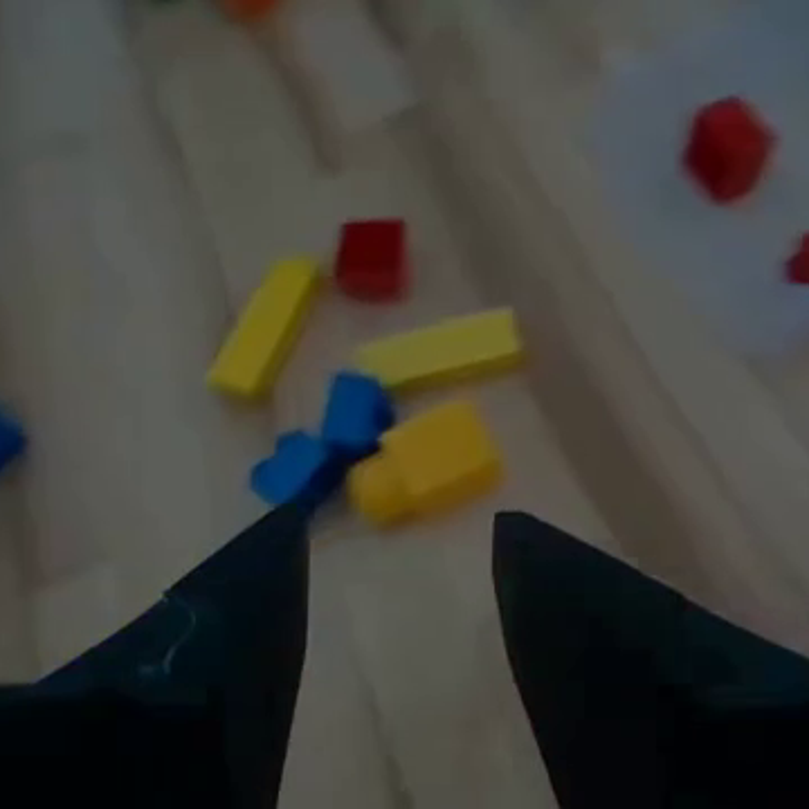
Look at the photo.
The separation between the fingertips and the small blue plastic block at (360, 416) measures 19.3cm.
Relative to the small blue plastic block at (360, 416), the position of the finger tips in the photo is lower.
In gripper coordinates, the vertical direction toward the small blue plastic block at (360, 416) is down.
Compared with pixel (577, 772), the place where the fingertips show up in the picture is higher.
